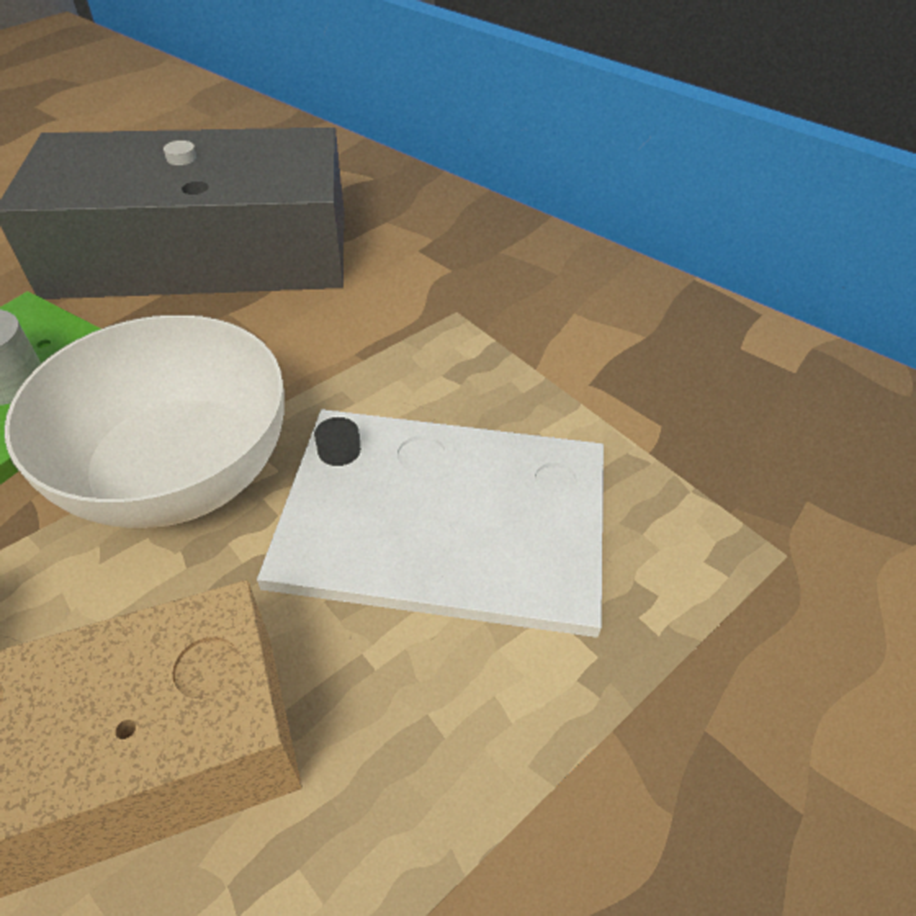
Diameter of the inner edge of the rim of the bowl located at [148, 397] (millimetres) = 130
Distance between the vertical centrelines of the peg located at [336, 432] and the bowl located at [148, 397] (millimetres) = 92
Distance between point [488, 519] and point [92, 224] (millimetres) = 323
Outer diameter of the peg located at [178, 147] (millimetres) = 20
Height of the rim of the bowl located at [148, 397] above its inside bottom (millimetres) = 46
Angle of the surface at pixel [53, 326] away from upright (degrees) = 90
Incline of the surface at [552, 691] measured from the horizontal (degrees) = 0
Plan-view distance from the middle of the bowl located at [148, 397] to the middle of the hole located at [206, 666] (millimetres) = 156
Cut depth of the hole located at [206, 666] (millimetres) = 3
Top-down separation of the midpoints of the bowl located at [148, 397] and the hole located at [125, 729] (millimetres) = 171
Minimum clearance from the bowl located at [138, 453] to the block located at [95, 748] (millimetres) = 56
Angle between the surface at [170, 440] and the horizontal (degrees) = 0
